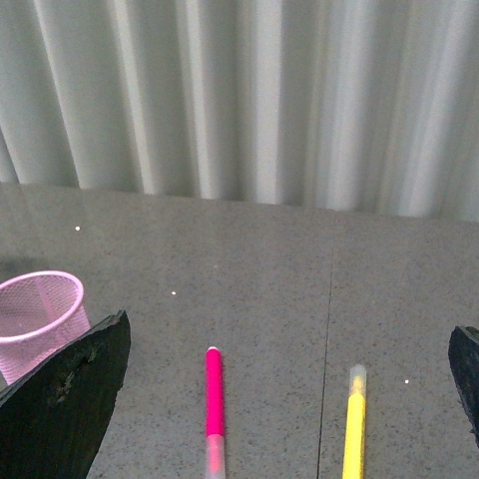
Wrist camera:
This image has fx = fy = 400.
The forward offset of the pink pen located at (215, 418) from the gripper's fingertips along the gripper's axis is 13.7 centimetres.
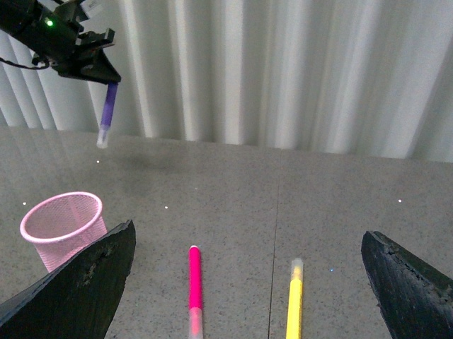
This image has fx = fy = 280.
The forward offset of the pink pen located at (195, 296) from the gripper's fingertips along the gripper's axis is 13.5 centimetres.
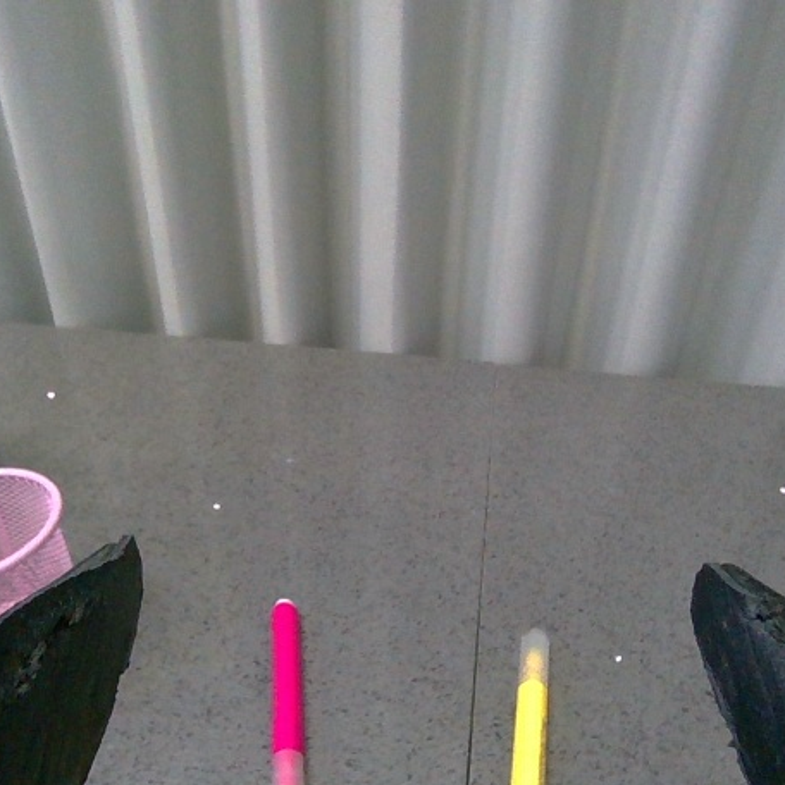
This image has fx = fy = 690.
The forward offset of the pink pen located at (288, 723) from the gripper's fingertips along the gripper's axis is 13.6 centimetres.
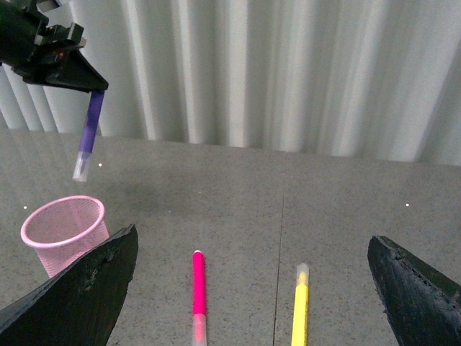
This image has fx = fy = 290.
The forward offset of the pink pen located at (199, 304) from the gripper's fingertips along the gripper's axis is 13.3 centimetres.
